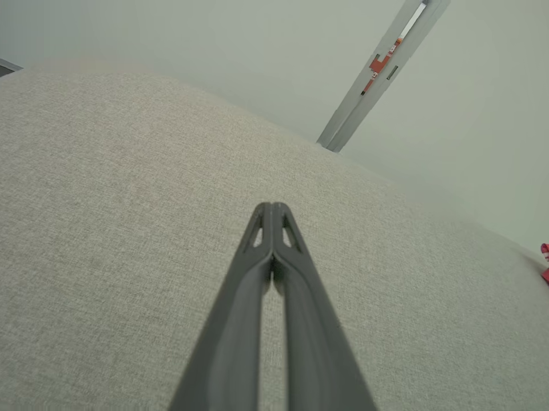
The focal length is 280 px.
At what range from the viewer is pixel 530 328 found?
0.360 m

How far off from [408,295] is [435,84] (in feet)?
1.968

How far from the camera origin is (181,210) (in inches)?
9.50

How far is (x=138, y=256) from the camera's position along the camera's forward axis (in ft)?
0.655

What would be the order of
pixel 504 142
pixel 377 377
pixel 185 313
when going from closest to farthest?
pixel 185 313
pixel 377 377
pixel 504 142

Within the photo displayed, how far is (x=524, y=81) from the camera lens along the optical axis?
64.5 centimetres

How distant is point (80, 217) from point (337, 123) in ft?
2.263

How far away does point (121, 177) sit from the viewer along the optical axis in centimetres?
23.9

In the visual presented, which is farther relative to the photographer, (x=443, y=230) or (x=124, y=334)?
(x=443, y=230)

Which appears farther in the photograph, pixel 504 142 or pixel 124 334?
pixel 504 142

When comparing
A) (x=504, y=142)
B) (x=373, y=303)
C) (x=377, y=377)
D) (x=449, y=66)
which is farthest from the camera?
(x=504, y=142)

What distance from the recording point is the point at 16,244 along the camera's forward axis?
169mm

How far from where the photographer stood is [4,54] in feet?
2.328

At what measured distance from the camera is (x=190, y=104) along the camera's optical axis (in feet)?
1.257

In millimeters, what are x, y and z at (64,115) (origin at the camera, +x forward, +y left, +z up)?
(265, 211, 91)

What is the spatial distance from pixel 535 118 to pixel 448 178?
9.79 inches

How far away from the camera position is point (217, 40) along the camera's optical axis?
0.652 m

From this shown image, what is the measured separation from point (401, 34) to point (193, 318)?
719 mm

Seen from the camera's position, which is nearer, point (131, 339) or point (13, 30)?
point (131, 339)

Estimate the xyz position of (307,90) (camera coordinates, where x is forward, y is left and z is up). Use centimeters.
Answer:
(71.1, -8.7, 29.9)

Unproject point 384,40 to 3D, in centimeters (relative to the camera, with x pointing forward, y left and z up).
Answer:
(62.1, -25.1, 37.8)

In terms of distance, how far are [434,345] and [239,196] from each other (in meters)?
0.234

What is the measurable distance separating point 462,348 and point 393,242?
12.4cm
